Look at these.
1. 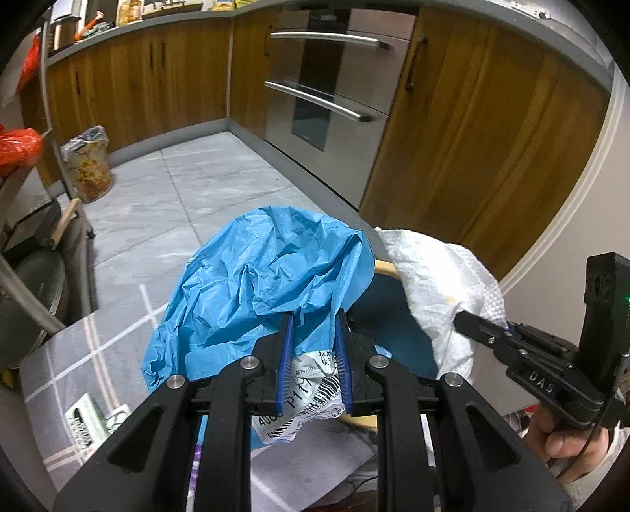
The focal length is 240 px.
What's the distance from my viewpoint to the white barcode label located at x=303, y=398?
9.3 centimeters.
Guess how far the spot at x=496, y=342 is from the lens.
12.6 centimeters.
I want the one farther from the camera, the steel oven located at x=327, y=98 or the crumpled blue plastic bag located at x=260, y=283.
The steel oven.
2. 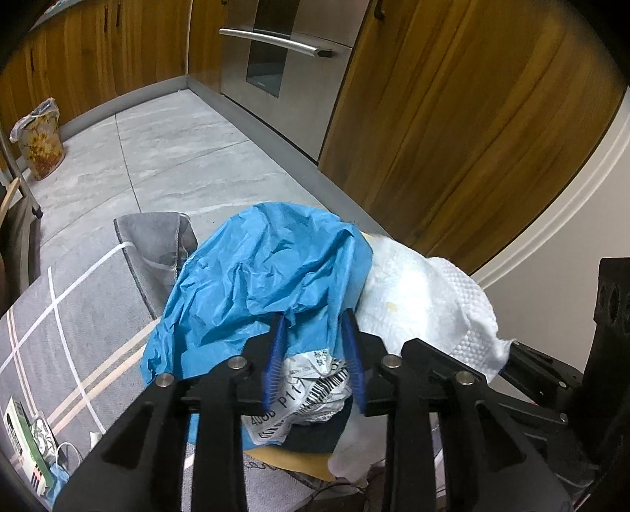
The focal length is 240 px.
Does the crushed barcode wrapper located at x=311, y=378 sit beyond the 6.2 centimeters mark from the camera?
Yes.
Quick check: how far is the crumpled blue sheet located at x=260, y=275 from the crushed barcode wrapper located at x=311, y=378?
6.3 centimeters.
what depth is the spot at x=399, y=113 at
35.6 centimeters.
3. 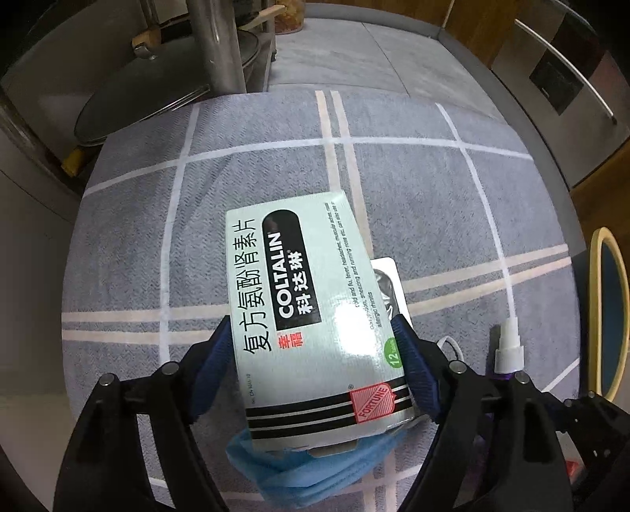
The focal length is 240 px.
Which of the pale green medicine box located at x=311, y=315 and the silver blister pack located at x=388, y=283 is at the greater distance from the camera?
The silver blister pack.
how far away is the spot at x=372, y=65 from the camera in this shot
58.3 centimeters.
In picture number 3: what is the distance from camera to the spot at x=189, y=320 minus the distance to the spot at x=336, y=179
-3.3 centimeters.
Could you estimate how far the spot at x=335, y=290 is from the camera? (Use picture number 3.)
10.6 centimeters.
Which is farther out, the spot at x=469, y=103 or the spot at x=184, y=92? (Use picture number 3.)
The spot at x=469, y=103.
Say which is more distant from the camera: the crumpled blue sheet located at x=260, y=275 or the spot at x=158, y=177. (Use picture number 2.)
The spot at x=158, y=177.
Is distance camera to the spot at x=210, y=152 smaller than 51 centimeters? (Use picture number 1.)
No.
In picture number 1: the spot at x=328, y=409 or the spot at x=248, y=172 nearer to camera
The spot at x=328, y=409.
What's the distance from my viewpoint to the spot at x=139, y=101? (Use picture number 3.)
19.1 centimeters.
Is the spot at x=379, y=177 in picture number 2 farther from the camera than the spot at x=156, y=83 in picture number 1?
No.
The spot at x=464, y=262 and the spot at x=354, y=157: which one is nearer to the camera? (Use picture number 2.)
The spot at x=464, y=262.
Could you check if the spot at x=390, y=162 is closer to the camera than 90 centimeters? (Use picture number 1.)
Yes.
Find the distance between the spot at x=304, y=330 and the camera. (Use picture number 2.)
12.2 centimeters.
